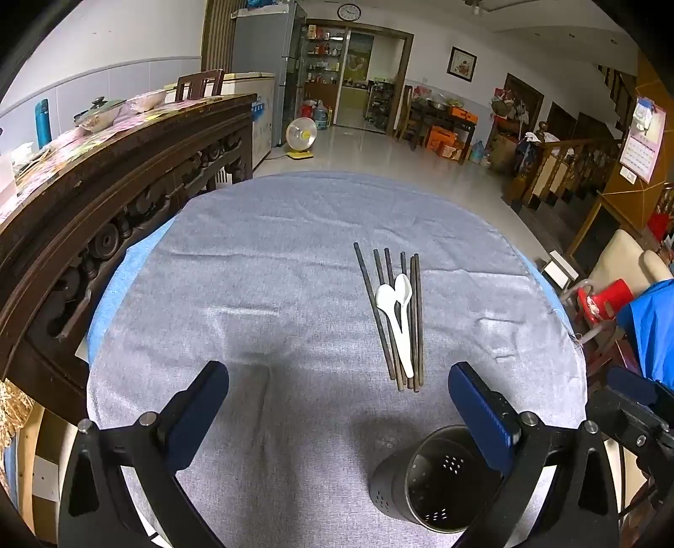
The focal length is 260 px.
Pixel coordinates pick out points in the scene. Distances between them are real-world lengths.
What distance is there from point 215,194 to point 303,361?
439 millimetres

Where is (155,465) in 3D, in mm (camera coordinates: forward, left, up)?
(42, 46, -45)

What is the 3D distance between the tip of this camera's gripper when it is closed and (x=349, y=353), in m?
0.170

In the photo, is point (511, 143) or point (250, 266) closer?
point (250, 266)

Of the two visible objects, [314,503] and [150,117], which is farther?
[150,117]

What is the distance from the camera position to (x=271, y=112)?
2.121m

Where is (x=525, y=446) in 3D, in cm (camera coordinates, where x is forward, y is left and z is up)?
(5.0, -5.6, -4.6)

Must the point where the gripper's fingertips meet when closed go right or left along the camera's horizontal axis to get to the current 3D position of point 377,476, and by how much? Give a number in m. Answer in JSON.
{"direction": "right", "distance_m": 0.037}

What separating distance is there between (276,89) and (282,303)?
2.684 metres

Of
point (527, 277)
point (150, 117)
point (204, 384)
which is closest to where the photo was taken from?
point (204, 384)

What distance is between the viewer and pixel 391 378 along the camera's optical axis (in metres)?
0.278

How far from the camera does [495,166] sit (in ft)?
12.059

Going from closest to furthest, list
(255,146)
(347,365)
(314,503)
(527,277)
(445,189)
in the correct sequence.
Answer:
(314,503), (347,365), (527,277), (255,146), (445,189)

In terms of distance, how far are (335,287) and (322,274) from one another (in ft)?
0.103

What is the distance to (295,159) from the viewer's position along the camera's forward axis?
2.436 meters

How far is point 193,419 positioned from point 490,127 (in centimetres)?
542.0

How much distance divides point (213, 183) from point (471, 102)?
482.1 centimetres

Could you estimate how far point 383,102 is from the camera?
389.3 cm

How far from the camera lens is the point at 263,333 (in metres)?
0.296

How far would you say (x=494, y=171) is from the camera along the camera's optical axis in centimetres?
372.0

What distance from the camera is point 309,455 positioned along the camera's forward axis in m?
0.208

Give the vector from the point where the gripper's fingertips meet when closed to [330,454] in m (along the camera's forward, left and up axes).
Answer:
(0.082, 0.005, -0.124)

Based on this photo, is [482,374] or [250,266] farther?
[250,266]

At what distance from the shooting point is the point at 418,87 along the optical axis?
10.640 ft

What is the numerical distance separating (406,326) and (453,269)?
176 millimetres

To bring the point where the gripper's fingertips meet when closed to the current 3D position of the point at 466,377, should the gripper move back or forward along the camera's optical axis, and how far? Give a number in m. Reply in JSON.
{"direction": "back", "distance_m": 0.040}

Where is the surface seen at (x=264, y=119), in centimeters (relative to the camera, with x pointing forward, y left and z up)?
(195.7, 65.9, 156.0)
